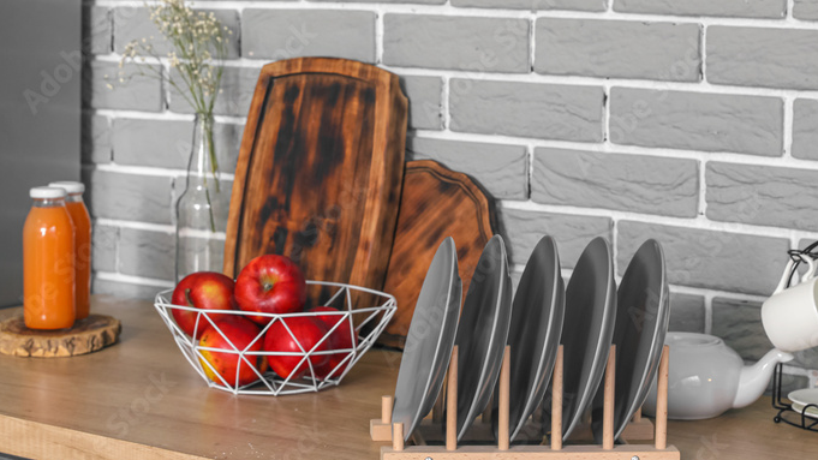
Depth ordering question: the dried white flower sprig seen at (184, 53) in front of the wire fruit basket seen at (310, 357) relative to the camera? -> no
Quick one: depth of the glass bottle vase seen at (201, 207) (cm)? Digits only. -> 217.2
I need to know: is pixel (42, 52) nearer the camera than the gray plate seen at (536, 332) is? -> no
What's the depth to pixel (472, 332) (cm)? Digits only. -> 181.4
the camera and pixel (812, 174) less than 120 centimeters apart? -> no
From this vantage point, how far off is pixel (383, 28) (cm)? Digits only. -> 211.4
